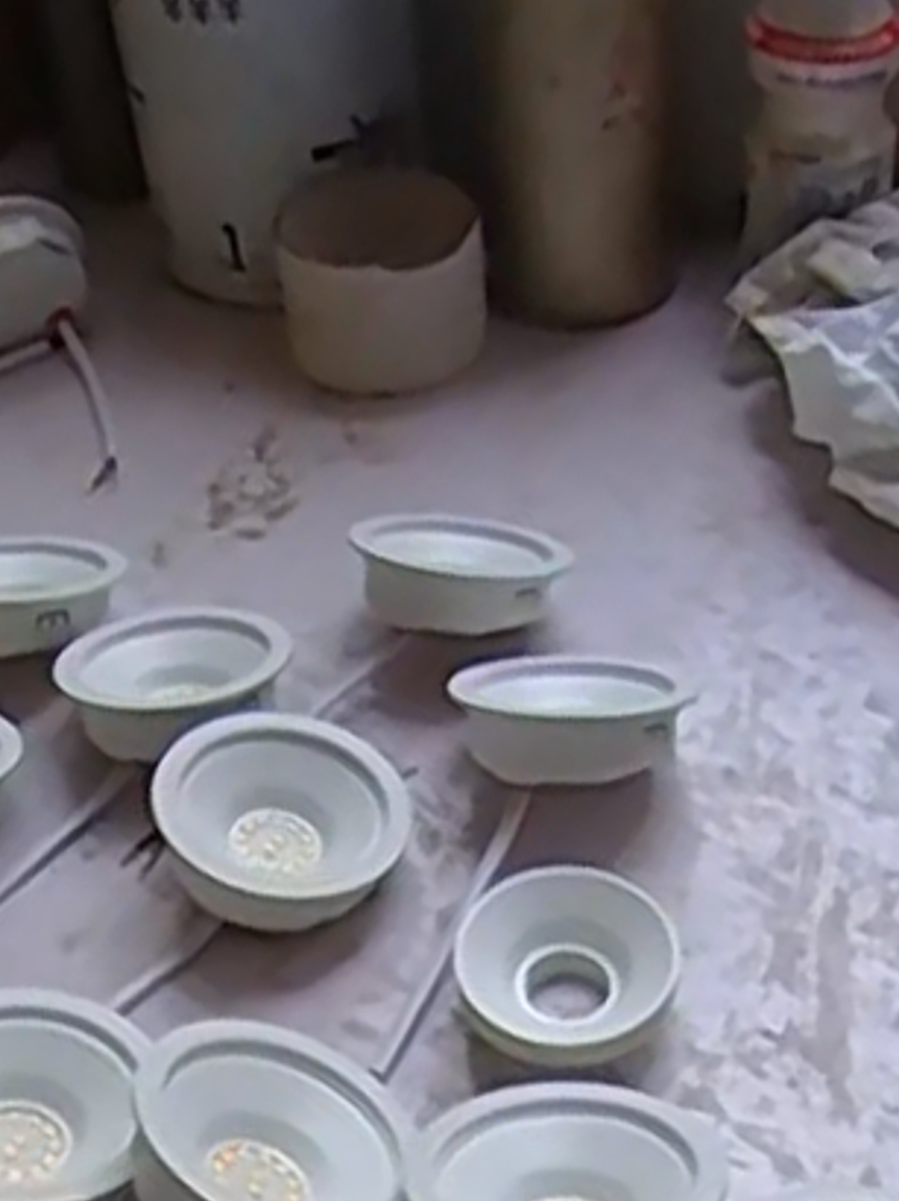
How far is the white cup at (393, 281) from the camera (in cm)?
72.4
